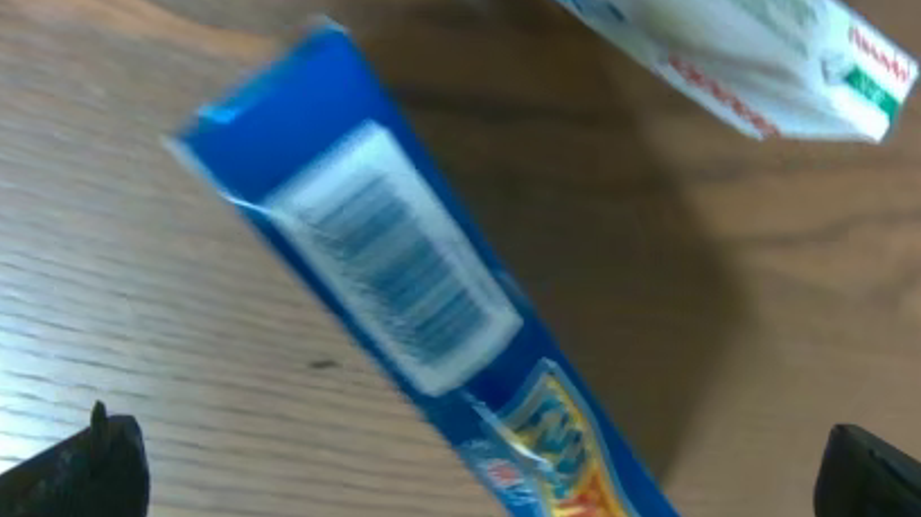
Camera frame question: should the TCP go up or down to point at the blue patch packet seen at (303, 147)? up
My fingers vs the blue patch packet seen at (303, 147): how far apart, left to right? Report lengths in metres. 0.022 to the left
Depth of the blue patch packet seen at (303, 147) from the viewer? Report lengths in metres. Number only. 0.092
